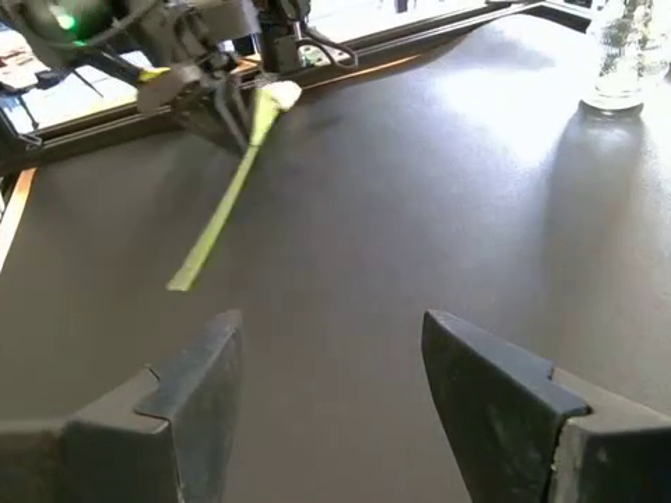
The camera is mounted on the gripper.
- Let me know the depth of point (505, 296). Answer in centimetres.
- 29.5 centimetres
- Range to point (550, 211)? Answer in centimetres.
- 35.2 centimetres
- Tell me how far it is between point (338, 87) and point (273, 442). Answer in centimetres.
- 46.8 centimetres
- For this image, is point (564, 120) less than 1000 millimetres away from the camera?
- yep
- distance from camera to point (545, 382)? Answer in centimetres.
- 7.3 centimetres
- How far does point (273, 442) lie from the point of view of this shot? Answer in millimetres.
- 239 millimetres
